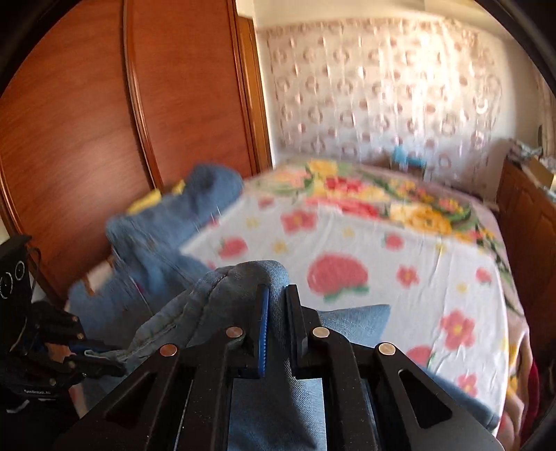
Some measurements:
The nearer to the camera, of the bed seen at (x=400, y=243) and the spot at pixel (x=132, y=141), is the bed seen at (x=400, y=243).
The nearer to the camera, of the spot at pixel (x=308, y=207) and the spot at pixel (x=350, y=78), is the spot at pixel (x=308, y=207).
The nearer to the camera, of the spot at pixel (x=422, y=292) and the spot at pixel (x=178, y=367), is the spot at pixel (x=178, y=367).
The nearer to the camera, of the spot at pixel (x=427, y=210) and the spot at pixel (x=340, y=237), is the spot at pixel (x=340, y=237).
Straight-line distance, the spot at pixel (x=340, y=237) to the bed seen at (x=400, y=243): 0.105 metres.
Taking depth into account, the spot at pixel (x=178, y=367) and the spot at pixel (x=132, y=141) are 0.955 metres apart.
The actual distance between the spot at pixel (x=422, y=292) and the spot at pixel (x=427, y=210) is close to 0.827 metres.
